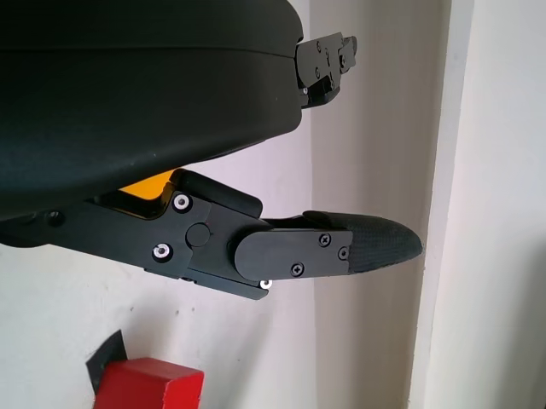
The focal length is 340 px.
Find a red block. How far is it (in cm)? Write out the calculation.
Pixel: (149, 386)
Edge pixels: (100, 383), (203, 383)
Span in pixels = 203 - 100 = 103 px
Actual span ≈ 5.9 cm
Distance = focal length · actual span / span in pixels = 340 · 5.9 / 103 = 19.5 cm
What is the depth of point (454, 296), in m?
0.550
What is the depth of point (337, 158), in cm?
52.4
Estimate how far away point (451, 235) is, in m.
0.517
